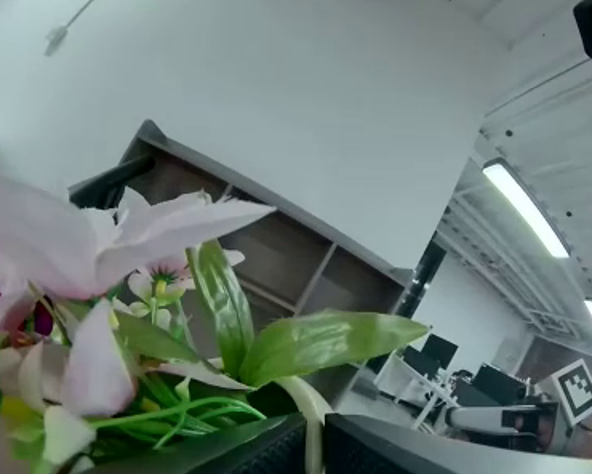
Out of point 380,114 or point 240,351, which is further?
point 380,114

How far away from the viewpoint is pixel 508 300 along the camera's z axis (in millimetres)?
3506

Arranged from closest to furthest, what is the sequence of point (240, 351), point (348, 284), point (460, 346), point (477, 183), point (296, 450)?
point (296, 450)
point (240, 351)
point (348, 284)
point (477, 183)
point (460, 346)

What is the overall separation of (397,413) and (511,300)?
2841 millimetres

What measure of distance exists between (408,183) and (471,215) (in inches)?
93.24

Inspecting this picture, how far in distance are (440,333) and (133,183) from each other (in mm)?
4366

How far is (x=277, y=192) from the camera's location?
79.6 cm

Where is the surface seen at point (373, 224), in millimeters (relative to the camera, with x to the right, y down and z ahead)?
(266, -47, 820)

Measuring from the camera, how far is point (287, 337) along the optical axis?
0.106 metres

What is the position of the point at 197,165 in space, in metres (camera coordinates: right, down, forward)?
(-0.256, -0.192, 0.627)

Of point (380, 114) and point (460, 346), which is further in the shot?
point (460, 346)

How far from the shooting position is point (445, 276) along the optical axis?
11.650 feet

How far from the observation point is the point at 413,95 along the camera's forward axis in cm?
88.9

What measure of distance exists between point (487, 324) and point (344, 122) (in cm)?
465.7

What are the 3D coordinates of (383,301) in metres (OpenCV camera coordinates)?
(0.282, 0.202, 0.726)

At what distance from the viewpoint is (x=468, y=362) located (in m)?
3.366

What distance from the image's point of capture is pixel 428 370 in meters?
2.554

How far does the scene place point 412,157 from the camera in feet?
2.825

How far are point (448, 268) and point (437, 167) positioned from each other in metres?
3.436

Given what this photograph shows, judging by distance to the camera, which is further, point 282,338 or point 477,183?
point 477,183

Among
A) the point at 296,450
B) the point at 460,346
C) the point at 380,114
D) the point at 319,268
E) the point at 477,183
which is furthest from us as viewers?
the point at 460,346

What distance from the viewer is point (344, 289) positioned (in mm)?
769

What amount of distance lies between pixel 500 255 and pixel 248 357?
3.806 m
